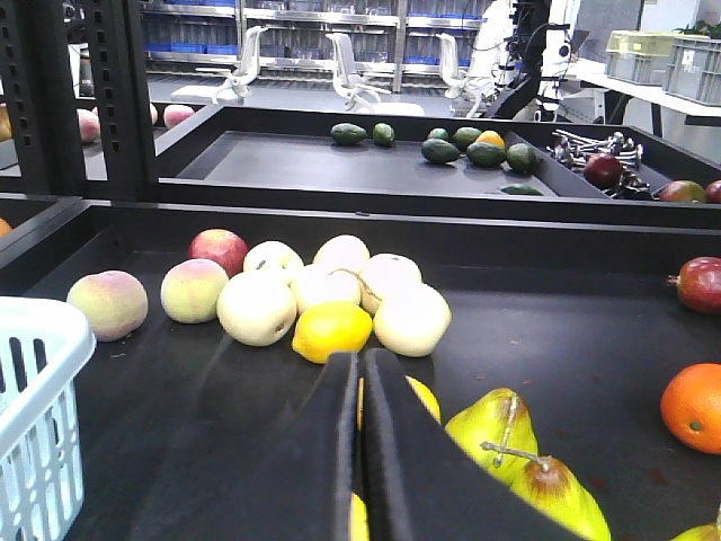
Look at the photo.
Query: Measure how much further back the point at 231,124 is relative to the point at 708,444. Round it.
Result: approx. 107 cm
Query: The point at 92,479 is less than 20 cm from camera, true?
Result: no
Query: From where this photo was taken, how far away is the point at 542,435? Round it.
Result: approx. 51 cm
Query: Which is the far one, the point at 110,481 or the point at 622,61?
Result: the point at 622,61
Query: the depth at the point at 162,459? Round it.
Result: approx. 47 cm
Query: What's the length of the vector from the point at 162,459 to the point at 708,444? Round it.
Result: approx. 46 cm
